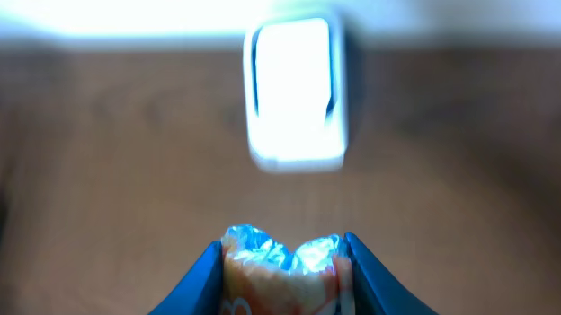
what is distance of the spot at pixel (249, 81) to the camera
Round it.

26 centimeters

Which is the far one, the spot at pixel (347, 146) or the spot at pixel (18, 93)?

the spot at pixel (18, 93)

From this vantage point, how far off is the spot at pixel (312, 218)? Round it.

30 centimeters

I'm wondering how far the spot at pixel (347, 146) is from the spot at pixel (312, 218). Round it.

8 centimeters

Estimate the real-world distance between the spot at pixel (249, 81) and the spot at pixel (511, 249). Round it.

28 centimeters

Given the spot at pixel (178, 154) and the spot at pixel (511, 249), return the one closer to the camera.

the spot at pixel (511, 249)

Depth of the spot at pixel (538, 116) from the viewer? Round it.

27 centimeters

